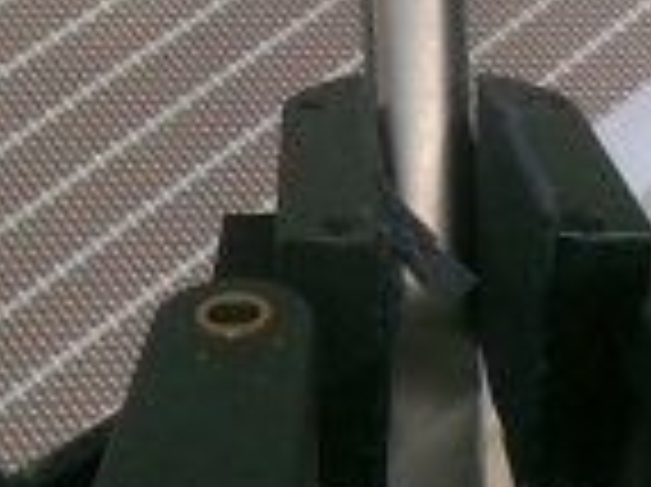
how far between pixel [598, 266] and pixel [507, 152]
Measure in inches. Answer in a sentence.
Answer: Pixel [598, 266] and pixel [507, 152] sit about 0.6 in from each other.
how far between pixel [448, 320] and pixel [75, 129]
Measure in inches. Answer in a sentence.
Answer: Pixel [448, 320] and pixel [75, 129] sit about 4.4 in from each other.
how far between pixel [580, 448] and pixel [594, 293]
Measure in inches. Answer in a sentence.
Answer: Pixel [580, 448] and pixel [594, 293] sit about 0.5 in from each other.
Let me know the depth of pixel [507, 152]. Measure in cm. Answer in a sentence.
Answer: The camera sees pixel [507, 152] at a depth of 8.5 cm.
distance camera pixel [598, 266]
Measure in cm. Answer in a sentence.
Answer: The camera sees pixel [598, 266] at a depth of 7.3 cm.
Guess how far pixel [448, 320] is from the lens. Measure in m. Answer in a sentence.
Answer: From the lens, pixel [448, 320] is about 0.091 m away.
